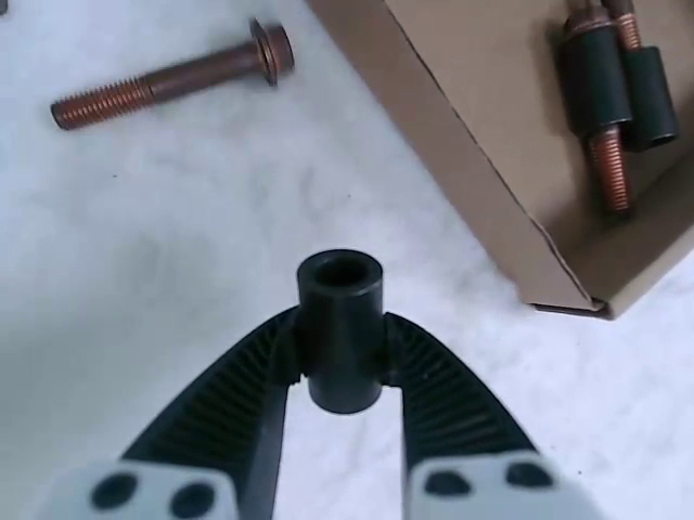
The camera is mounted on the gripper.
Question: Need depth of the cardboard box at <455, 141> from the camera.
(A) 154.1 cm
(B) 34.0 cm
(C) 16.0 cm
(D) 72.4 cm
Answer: C

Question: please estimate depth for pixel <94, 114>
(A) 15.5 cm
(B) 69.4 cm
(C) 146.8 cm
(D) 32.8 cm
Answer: A

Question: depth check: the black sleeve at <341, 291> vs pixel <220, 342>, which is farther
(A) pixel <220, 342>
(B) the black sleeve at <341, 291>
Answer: A

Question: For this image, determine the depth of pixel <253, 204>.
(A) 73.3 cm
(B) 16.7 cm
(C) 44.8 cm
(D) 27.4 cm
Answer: B

